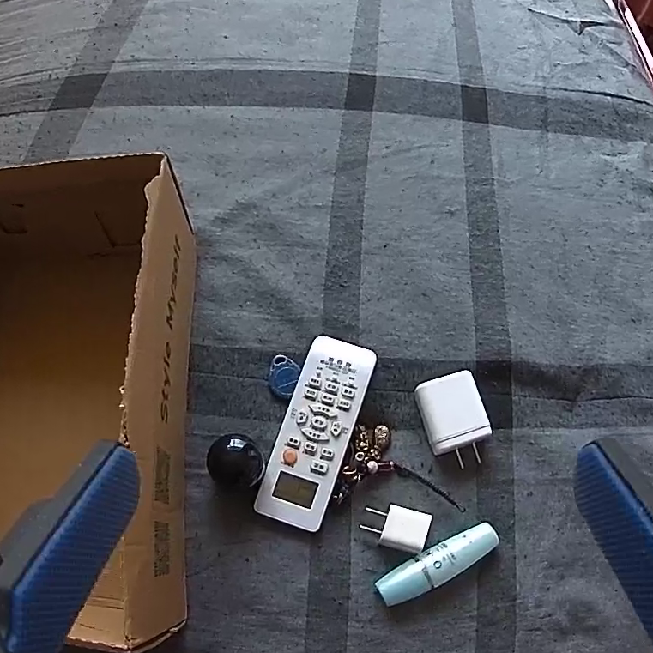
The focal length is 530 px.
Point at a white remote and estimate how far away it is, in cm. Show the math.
Position in the image: (316, 430)
Edges: (285, 522), (346, 343)
Size in the image = sqrt((346 - 285)**2 + (522 - 343)**2) = 189 px
Real size ~ 13.3 cm
Depth = focal length * real size / size in the image = 530 * 13.3 / 189 = 37.3 cm
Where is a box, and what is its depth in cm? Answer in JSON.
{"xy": [34, 325], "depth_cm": 37.9}
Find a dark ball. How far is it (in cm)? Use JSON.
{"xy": [234, 461], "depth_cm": 31.8}
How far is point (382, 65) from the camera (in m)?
0.527
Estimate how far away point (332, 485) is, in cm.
33.8
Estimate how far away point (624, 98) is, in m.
0.526
